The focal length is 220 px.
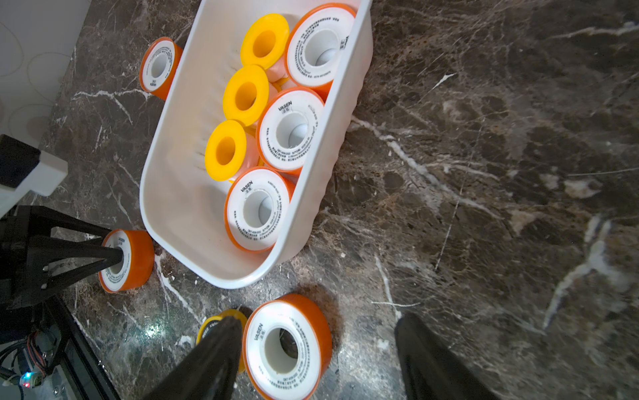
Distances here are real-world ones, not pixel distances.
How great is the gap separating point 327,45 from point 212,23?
0.376ft

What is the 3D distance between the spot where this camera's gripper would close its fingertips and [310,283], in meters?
0.106

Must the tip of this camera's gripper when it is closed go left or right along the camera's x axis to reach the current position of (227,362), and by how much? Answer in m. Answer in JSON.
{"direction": "left", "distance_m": 0.034}

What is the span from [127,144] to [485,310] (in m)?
0.470

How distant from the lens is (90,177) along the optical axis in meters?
0.373

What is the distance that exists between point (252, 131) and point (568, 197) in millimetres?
249

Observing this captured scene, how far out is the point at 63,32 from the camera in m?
0.463

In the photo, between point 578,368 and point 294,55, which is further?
point 294,55

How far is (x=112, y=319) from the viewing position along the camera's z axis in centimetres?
30.4

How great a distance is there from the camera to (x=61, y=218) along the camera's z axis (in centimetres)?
26.1

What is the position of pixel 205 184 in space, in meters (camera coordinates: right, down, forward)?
(-0.129, -0.015, 0.256)

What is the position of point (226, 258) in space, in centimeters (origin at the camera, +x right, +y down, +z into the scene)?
(-7.8, 4.7, 18.8)

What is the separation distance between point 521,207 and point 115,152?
0.503 m

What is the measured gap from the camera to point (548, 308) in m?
0.137

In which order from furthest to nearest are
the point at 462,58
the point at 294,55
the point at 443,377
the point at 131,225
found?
the point at 131,225
the point at 294,55
the point at 462,58
the point at 443,377

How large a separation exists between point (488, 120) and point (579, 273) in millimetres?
104

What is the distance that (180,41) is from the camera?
1.061 feet

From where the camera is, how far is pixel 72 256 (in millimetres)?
238

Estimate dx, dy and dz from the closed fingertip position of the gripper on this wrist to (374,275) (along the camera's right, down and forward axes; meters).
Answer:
(0.044, 0.007, 0.084)

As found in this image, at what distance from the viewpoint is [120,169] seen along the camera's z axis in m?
0.341

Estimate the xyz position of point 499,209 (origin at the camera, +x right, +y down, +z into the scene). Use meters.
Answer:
(0.124, 0.007, 0.153)

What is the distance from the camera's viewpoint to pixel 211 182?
0.847 feet

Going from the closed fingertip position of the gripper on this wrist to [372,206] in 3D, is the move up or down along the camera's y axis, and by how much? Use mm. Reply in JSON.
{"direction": "up", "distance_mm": 44}

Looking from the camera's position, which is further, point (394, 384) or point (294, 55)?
point (294, 55)

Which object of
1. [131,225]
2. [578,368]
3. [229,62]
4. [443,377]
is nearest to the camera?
[443,377]

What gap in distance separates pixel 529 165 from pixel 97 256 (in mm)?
417

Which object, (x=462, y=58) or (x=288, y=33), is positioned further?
(x=288, y=33)
